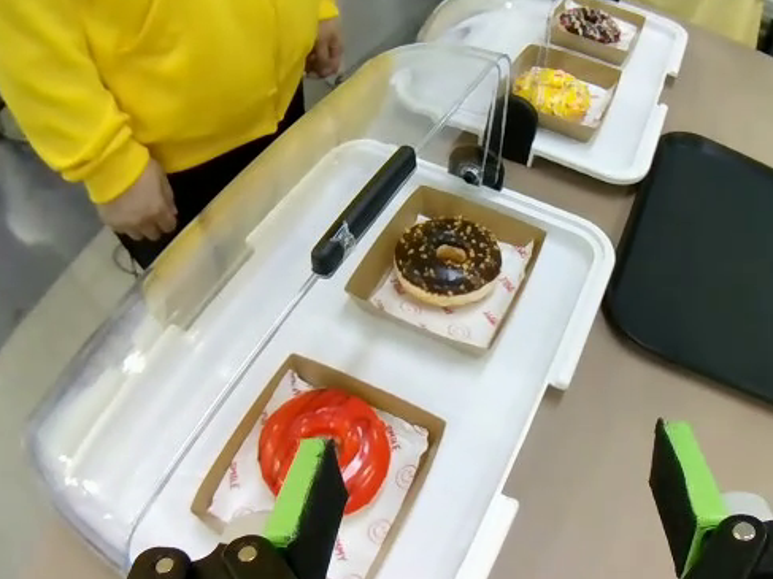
<question>If a cloth were dragged sideways across the view toward the right, which would be the final one it met, the red donut at (330, 413) or the chocolate donut at (446, 254)?
(1) the chocolate donut
(2) the red donut</question>
<answer>1</answer>
<question>Pushing a blind up over this picture from the bottom, which disappears first: the chocolate donut at (446, 254) or the red donut at (330, 413)?
(1) the red donut
(2) the chocolate donut</question>
<answer>1</answer>
<question>Would a coin placed midway between the chocolate donut at (446, 254) and the red donut at (330, 413) be on the left of the red donut at (330, 413) in the photo?
(1) yes
(2) no</question>
<answer>2</answer>
